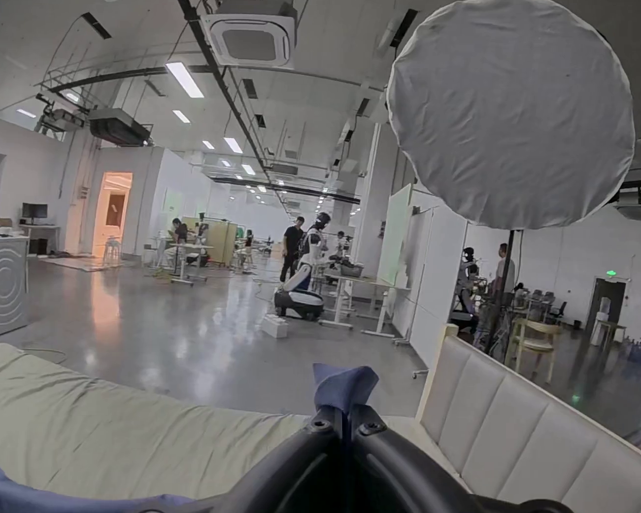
[request] Is the spot at pixel <404, 314> further away from the camera than the spot at pixel <475, 395>?
[reply] yes
[request] Is the spot at pixel <430, 94> further away from the camera than the spot at pixel <189, 132>?
[reply] no
[request] Is the spot at pixel <297, 120> further away from the camera than the spot at pixel <397, 45>?
[reply] yes
[request] Quick one: depth of the spot at pixel <304, 246>? Answer in a sentence.
[reply] The spot at pixel <304, 246> sits 401cm from the camera.
[request] Give an estimate of the distance between the spot at pixel <475, 395> and the spot at pixel <189, 132>. Answer in a sentence.
[reply] A straight line from the spot at pixel <475, 395> to the spot at pixel <189, 132> would be 860cm long.
